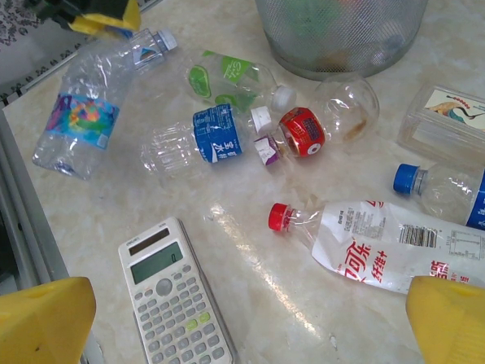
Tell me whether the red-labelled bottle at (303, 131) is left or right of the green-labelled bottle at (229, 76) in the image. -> right
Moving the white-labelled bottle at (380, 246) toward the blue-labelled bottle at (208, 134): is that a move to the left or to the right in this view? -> left
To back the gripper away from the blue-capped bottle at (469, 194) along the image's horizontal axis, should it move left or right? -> left
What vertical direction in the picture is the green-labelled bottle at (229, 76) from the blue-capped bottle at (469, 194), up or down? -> up
